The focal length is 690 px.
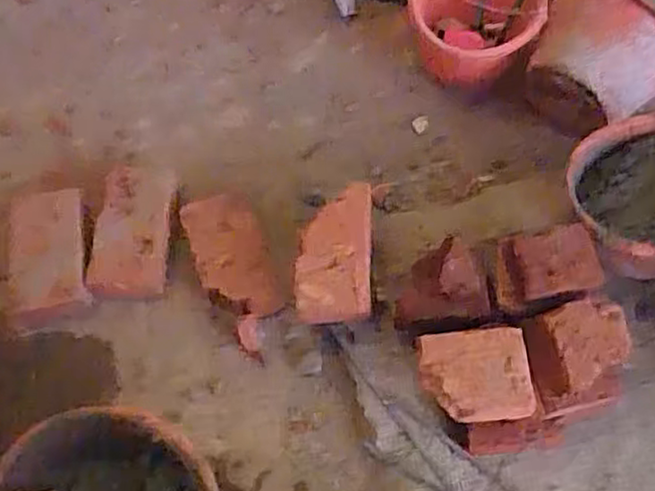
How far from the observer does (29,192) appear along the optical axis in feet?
3.578

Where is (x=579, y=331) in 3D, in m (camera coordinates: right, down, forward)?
(0.303, 0.103, 0.813)

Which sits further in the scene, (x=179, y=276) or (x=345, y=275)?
(x=179, y=276)

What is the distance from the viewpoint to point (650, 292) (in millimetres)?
985

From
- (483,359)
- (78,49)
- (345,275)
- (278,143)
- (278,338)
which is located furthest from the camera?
(78,49)

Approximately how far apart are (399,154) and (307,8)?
363 millimetres

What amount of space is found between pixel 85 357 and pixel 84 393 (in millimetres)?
50

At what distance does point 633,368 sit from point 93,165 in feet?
2.835

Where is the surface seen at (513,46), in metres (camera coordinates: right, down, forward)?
(0.294, -0.314, 1.073)

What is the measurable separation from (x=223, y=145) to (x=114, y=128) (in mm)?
184

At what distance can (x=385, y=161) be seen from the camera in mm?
1142

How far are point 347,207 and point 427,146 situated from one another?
0.274 m

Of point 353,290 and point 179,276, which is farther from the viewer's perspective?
point 179,276

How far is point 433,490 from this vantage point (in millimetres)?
862

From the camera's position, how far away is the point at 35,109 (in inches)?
47.81

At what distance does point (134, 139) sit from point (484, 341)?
0.662 metres

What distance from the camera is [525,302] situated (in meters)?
0.873

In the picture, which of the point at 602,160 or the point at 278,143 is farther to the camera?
the point at 278,143

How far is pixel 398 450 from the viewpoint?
0.892 m

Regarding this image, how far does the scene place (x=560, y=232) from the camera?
0.867 m

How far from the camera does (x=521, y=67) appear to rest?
1087 mm

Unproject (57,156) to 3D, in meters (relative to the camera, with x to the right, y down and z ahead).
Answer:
(-0.428, -0.143, 1.139)

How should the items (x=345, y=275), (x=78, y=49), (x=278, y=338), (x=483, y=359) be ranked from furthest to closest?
(x=78, y=49)
(x=278, y=338)
(x=345, y=275)
(x=483, y=359)
